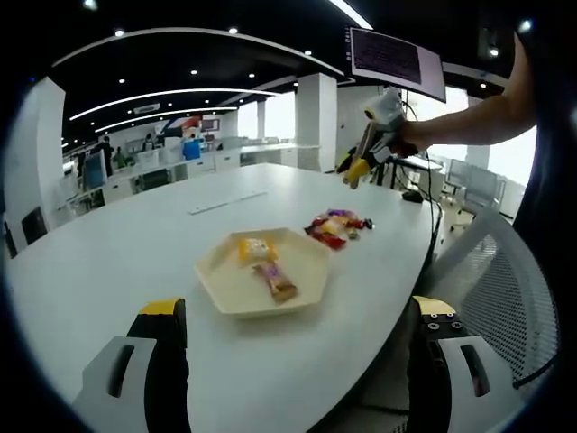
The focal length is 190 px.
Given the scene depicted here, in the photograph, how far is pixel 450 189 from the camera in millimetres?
3322

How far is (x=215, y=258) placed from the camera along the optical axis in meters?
0.305

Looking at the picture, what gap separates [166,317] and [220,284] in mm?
212

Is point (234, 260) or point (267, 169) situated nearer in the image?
point (234, 260)

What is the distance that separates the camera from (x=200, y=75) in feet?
10.713

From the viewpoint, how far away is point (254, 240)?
1.176 feet

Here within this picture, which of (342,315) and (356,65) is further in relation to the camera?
(356,65)

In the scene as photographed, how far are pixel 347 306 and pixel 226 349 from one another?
6.72 inches

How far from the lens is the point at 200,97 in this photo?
4966 mm

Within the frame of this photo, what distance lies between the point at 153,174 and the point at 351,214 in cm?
323.7

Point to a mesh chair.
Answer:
(505,280)

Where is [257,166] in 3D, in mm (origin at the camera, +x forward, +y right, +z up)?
(1267, -266, 363)

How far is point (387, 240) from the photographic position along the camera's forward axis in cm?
40.2

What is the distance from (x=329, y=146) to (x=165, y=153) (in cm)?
369.8

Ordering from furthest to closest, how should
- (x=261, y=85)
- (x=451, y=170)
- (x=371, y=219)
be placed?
(x=261, y=85)
(x=451, y=170)
(x=371, y=219)

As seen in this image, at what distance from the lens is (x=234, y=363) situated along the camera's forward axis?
6.26 inches

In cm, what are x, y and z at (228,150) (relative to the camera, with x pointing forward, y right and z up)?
(319.5, -123.8, 126.3)

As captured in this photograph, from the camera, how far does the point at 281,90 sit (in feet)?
16.219
